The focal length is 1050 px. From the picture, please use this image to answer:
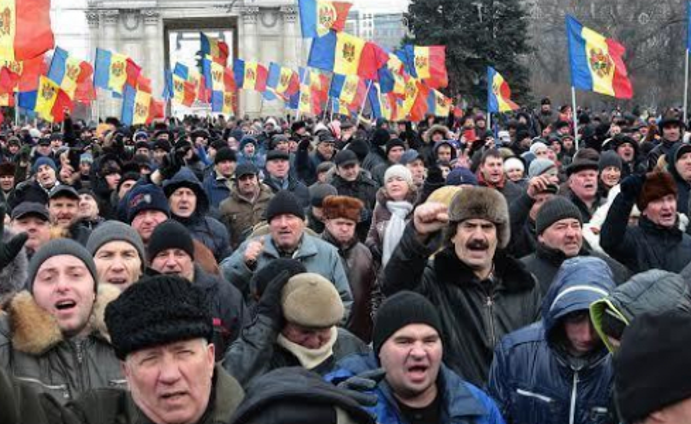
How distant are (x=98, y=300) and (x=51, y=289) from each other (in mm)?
184

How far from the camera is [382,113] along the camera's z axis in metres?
25.1

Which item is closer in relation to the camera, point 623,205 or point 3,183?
point 623,205

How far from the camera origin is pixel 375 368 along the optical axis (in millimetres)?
3956

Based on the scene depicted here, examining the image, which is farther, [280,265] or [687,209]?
[687,209]

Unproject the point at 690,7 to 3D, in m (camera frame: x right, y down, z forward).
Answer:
(5.72, -3.41, 17.94)

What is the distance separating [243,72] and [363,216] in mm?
21772

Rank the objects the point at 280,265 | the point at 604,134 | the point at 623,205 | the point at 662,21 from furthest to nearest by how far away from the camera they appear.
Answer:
the point at 662,21 > the point at 604,134 > the point at 623,205 > the point at 280,265

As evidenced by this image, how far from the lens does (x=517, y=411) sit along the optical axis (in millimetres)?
4194

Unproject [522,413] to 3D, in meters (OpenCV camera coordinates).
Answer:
(0.68, 0.78, 4.18)

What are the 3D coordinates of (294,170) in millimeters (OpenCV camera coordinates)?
(-667, -546, 13695)

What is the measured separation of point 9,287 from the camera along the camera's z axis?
4.02 m

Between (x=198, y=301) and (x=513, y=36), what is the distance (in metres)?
47.3

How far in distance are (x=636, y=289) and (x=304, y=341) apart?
1.36 meters

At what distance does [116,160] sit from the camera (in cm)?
1108

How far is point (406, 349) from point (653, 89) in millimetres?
56746

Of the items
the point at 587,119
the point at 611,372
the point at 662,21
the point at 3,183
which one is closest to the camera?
the point at 611,372

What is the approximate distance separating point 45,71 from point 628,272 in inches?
784

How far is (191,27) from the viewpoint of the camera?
55506mm

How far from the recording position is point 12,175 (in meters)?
11.2

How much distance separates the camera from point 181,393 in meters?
2.90

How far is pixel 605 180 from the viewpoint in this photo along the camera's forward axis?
9092mm

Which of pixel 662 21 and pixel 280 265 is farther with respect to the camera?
pixel 662 21
